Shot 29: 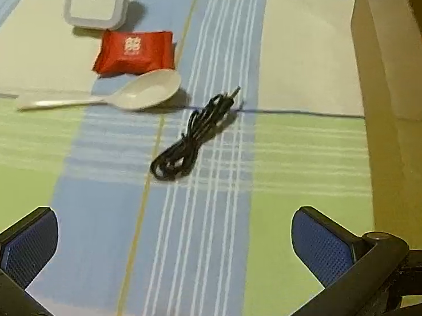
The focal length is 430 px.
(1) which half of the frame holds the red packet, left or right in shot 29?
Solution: left
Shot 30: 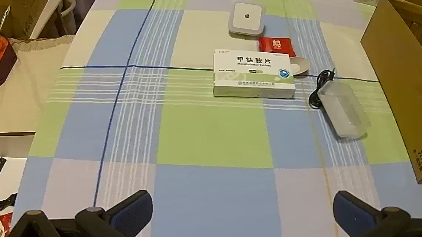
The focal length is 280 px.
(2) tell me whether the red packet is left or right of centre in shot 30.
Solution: right
